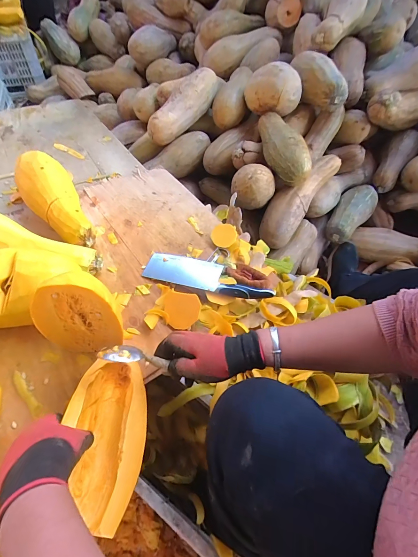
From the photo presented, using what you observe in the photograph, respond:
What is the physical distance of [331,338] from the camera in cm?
37.3

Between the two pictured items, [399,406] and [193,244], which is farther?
[399,406]

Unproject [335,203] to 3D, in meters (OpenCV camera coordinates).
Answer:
(0.447, -0.265, 0.995)

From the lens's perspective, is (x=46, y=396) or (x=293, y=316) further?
(x=293, y=316)

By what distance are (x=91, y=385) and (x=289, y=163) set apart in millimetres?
741

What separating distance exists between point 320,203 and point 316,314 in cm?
50.5

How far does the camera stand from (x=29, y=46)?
1.564 m

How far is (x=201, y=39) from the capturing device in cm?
129.2

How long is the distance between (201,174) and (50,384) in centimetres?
85.5

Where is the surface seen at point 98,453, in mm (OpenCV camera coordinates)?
(-169, 268, 430)

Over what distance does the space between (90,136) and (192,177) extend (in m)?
0.383

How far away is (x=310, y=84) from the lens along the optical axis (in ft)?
3.049

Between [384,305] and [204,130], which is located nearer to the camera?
[384,305]

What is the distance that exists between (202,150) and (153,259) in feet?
1.844

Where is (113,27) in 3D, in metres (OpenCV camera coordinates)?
(-0.525, -1.377, 1.544)

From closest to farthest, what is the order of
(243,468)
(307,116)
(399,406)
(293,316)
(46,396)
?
(243,468), (46,396), (293,316), (399,406), (307,116)

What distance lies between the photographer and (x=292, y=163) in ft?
2.576

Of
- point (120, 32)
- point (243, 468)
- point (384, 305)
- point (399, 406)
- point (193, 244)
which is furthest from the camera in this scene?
point (120, 32)

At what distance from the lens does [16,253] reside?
0.488 m

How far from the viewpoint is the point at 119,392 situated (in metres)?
0.483

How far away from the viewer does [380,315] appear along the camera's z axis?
1.175ft

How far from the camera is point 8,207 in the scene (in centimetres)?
74.2

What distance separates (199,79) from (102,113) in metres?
0.669
